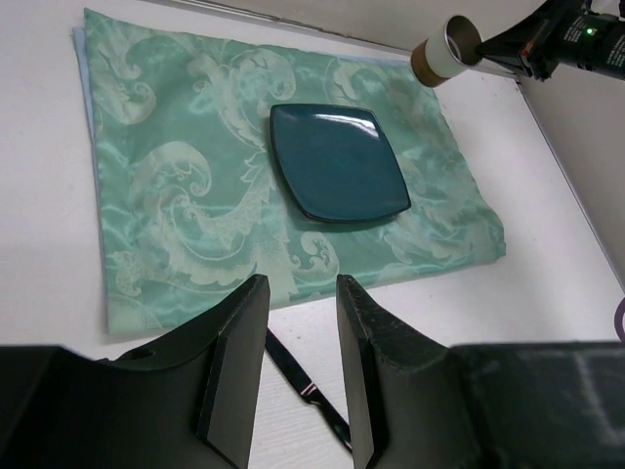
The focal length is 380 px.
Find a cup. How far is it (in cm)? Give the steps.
Pixel: (445, 54)
Edges: (432, 36), (462, 70)
Apparent size = sqrt((462 - 432)^2 + (70 - 36)^2) = 45 px
Actual size: about 6.6 cm
Distance from the camera = focal length * actual size / apparent size = 380 * 6.6 / 45 = 55.7 cm
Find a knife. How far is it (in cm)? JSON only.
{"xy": [280, 356], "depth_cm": 39.1}
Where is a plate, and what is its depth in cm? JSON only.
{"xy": [333, 151], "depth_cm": 51.3}
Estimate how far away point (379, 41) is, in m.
0.724
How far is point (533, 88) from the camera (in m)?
0.873
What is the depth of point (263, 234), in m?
0.438
